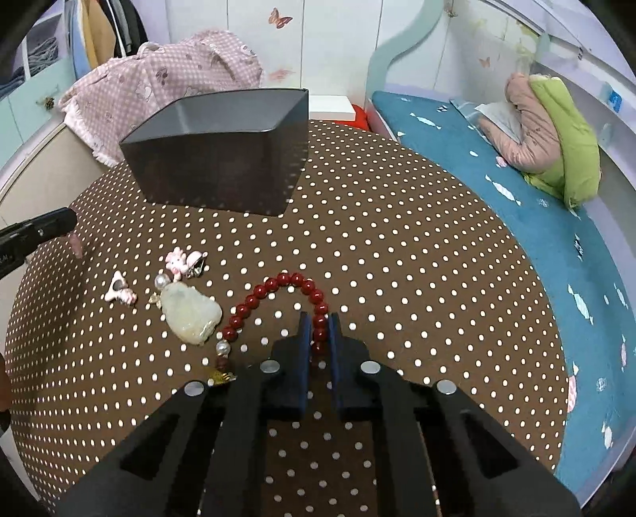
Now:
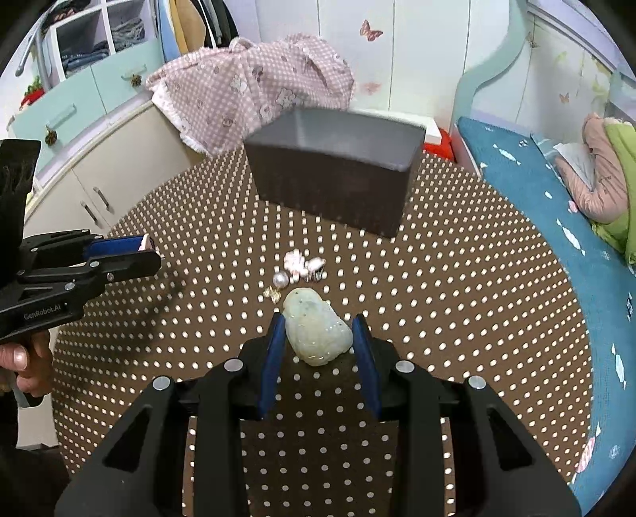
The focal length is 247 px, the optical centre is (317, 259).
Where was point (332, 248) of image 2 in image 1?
[214, 237]
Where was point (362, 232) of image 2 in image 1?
[246, 214]
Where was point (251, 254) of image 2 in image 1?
[137, 261]
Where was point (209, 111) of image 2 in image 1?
[118, 122]
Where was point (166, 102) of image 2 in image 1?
[78, 121]
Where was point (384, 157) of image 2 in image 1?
[248, 124]
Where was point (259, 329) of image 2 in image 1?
[149, 338]
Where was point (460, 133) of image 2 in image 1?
[375, 107]
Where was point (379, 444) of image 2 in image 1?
[300, 453]
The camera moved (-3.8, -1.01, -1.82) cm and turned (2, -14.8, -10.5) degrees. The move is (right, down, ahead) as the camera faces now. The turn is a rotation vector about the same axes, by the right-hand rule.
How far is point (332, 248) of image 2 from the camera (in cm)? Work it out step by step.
Match in image 1: (214, 237)
Lens distortion: too large to triangulate
Estimated depth ≈ 19.8 cm
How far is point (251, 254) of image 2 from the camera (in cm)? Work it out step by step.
Match in image 1: (137, 261)
Lens distortion: too large to triangulate
Estimated depth ≈ 20.1 cm
